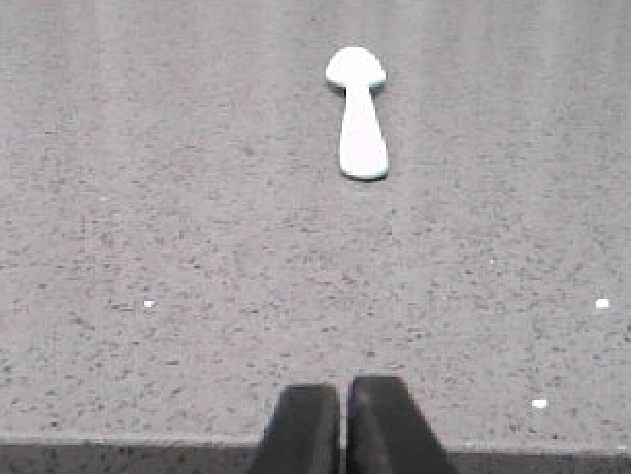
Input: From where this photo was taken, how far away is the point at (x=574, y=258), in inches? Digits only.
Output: 15.8
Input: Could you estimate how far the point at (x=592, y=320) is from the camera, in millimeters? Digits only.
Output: 360
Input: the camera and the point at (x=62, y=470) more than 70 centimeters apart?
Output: No.
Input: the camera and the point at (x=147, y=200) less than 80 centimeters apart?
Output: Yes.
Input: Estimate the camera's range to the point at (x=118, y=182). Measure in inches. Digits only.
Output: 17.6
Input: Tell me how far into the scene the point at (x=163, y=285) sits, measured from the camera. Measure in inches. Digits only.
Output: 14.6
